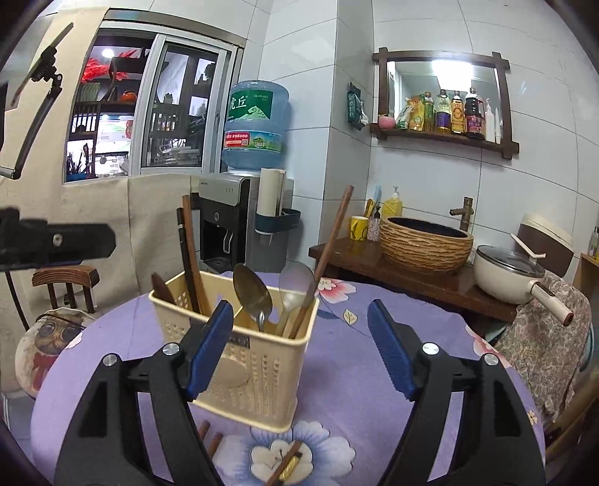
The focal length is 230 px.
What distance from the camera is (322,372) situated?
0.291 m

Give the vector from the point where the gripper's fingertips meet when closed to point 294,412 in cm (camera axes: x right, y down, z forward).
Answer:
(-0.7, 16.4, 8.6)

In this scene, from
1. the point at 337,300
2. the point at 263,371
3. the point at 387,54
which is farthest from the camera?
the point at 387,54

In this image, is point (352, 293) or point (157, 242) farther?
point (157, 242)

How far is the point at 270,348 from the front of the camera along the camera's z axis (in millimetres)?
149

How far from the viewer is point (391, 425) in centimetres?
19.4

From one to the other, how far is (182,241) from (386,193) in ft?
3.575

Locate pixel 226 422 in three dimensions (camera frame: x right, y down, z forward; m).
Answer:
(-0.083, 0.206, 0.192)

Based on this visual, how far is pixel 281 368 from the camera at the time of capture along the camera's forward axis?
0.504 ft

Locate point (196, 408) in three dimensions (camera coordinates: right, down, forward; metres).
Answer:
(-0.123, 0.200, 0.200)

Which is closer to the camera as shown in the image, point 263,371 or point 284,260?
point 263,371

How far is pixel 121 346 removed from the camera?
0.256m

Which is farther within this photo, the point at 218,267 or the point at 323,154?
the point at 218,267

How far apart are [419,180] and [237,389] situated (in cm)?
112.7

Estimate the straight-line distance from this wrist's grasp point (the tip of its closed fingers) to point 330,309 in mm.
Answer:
354

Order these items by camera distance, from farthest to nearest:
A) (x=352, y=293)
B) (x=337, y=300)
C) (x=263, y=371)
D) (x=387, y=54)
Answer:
(x=387, y=54) → (x=352, y=293) → (x=337, y=300) → (x=263, y=371)

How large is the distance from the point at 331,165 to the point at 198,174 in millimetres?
614

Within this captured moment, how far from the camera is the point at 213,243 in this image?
100.8 cm

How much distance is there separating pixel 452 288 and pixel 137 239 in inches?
46.89

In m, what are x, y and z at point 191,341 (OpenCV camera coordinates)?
(-0.043, 0.040, 0.079)

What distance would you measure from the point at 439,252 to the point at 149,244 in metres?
1.116

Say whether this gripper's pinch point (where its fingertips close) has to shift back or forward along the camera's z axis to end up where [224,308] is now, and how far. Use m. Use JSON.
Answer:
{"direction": "back", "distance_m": 0.023}

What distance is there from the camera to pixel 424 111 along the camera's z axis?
2.717 feet

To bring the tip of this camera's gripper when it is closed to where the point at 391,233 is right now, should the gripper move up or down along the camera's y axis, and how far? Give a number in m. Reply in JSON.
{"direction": "up", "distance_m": 0.063}

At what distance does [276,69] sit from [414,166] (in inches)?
33.87

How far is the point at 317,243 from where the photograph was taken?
957mm

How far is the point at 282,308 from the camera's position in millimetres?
211
